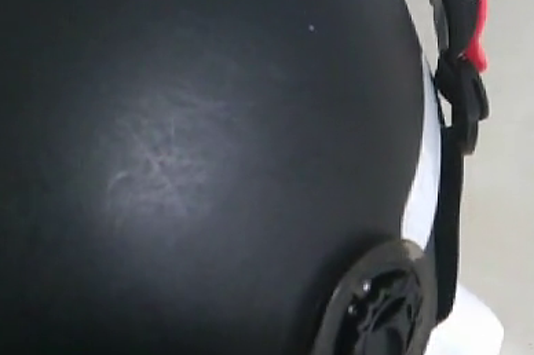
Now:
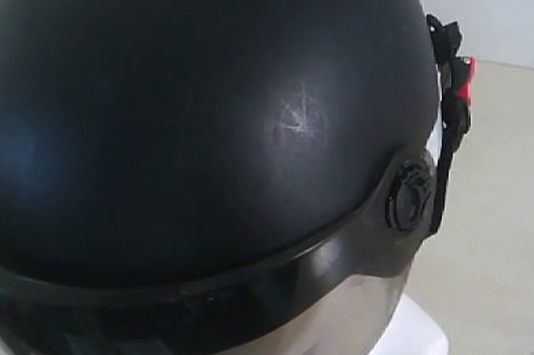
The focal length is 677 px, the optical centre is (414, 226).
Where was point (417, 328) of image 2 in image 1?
[461, 328]
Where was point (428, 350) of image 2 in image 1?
out of view
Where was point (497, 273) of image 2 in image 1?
out of view
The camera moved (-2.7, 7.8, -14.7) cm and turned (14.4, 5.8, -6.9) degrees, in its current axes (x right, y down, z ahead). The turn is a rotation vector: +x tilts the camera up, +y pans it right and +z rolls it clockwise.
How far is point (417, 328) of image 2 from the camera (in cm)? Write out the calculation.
Same point in image 1: (461, 328)
Lens distortion: small
Corrected for the turn = (461, 328) rotated by (-14.4, -5.8, 6.9) degrees = (369, 514)
Disparity in y = 514 - 328 = 186 px
Pixels from centre = 514 - 226 = 288 px
Depth = (focal length × move down - pixels from centre × move ahead) / disparity = (677 × 7.8 - 288 × (-14.7)) / 186 = (5280.6 - (-4233.6)) / 186 = 9514.2 / 186 = 51.2 cm
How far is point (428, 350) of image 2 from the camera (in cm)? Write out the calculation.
Same point in image 1: out of view, so can't triangulate
Depth by eye ≈ 50.7 cm
